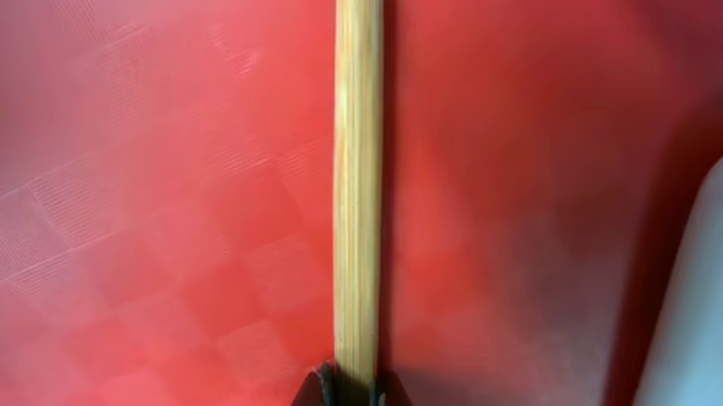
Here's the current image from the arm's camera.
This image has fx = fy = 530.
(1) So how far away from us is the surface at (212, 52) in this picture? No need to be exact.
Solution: It's about 0.08m away.
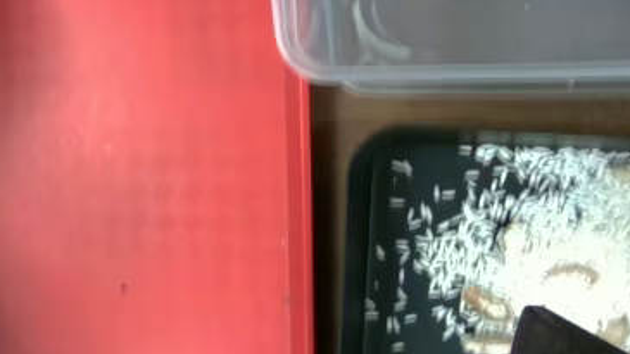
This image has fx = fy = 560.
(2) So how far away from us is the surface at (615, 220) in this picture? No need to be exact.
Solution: It's about 0.29m away.
